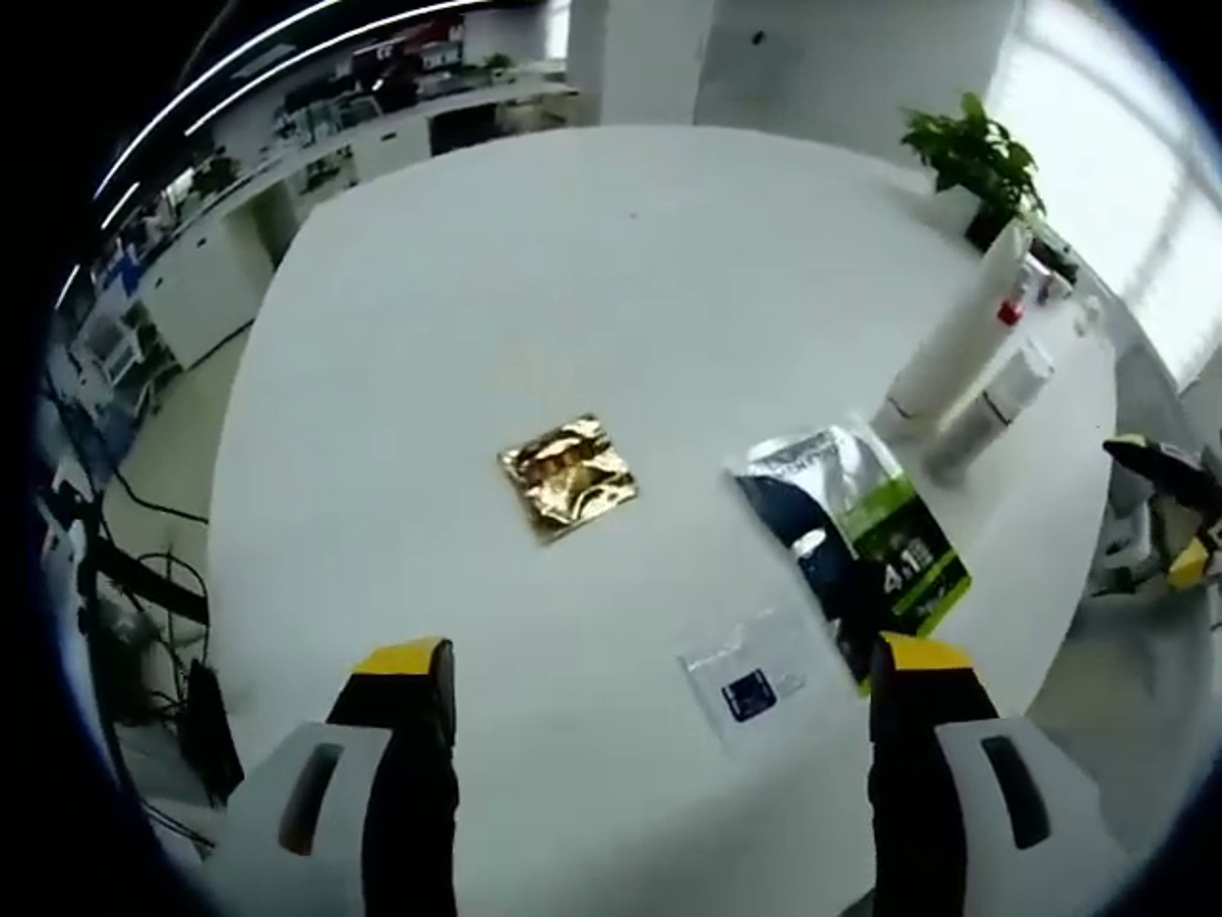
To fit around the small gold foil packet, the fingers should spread 6cm.
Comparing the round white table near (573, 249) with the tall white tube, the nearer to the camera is the tall white tube.
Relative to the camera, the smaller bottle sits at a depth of 18cm.
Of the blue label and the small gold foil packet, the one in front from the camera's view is the blue label.
